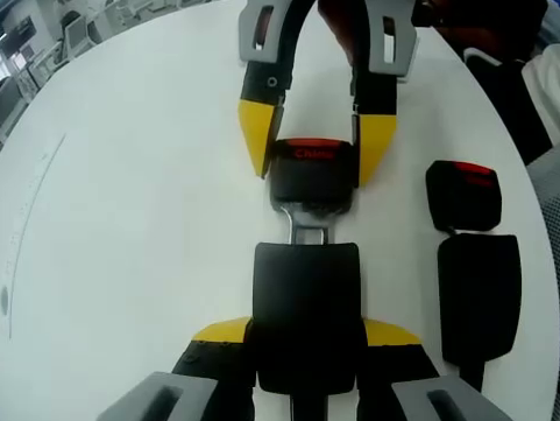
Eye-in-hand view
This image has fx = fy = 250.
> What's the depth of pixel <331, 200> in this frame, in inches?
5.5
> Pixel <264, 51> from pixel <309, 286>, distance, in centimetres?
12.3
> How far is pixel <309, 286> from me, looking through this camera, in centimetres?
10.1
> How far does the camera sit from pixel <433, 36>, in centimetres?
27.1
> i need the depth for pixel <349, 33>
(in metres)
0.123
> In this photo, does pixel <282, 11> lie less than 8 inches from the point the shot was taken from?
Yes
